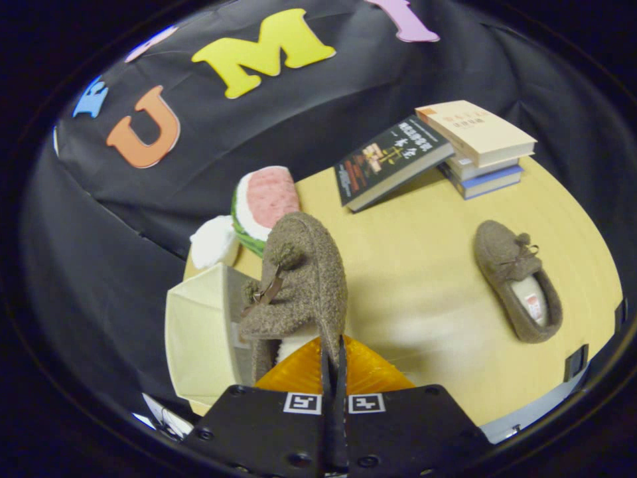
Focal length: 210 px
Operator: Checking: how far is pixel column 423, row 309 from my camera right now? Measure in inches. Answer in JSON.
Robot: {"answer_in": 11.3}
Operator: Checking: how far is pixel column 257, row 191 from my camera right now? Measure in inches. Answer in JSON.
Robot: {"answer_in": 18.0}
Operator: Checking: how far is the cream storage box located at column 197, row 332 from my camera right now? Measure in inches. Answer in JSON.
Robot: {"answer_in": 13.7}
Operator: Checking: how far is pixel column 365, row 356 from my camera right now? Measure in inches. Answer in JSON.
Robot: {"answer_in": 4.0}
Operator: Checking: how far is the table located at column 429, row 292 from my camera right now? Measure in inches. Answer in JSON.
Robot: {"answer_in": 11.7}
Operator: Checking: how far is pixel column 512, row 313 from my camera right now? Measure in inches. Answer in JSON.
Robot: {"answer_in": 7.2}
